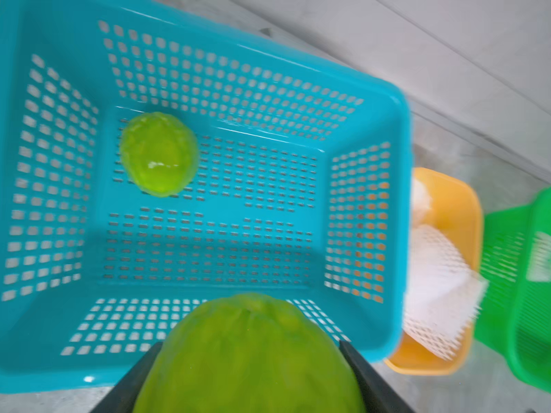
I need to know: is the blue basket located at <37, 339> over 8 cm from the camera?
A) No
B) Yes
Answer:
B
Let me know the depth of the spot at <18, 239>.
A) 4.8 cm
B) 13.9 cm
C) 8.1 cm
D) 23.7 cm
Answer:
B
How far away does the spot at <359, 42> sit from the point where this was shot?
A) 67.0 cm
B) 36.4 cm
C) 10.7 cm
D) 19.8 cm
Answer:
B
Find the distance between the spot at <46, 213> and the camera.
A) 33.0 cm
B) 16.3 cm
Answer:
B
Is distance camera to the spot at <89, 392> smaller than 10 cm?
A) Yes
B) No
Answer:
B
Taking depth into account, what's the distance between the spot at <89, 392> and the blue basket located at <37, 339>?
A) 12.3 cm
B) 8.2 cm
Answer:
A
